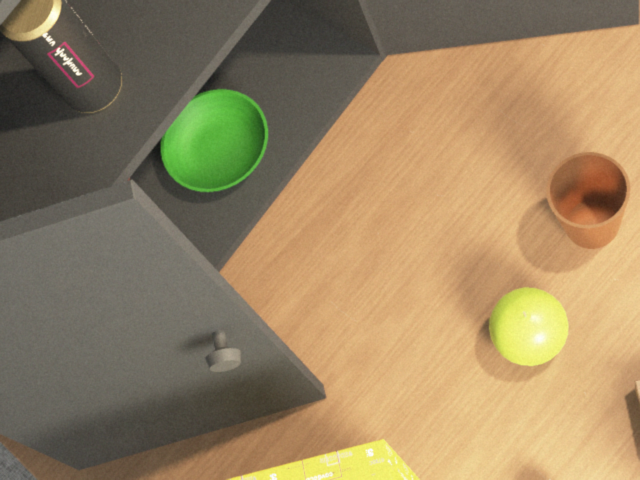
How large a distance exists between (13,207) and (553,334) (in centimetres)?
48.0

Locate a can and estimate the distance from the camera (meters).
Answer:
(64, 53), 1.017 meters

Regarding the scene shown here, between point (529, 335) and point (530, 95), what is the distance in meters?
0.27

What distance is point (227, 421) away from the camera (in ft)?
4.06

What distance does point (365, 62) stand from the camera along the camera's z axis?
1346mm

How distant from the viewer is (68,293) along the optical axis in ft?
2.91

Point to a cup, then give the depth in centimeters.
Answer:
[589,198], 124.7 centimeters

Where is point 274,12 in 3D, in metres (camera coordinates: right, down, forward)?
(-0.048, -0.241, 1.393)

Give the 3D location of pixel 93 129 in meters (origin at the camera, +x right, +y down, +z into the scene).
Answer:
(-0.190, -0.093, 1.100)

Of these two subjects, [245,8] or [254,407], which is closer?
[245,8]

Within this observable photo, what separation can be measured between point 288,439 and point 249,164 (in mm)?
281

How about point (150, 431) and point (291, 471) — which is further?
point (150, 431)

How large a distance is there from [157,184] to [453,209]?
0.31m

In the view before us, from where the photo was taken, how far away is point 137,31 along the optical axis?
1.12 m

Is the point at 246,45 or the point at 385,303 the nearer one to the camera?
the point at 385,303

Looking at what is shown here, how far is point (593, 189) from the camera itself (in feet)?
4.04

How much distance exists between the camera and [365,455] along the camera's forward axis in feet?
3.31

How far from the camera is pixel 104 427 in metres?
1.17

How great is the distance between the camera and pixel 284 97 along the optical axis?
135.4 cm
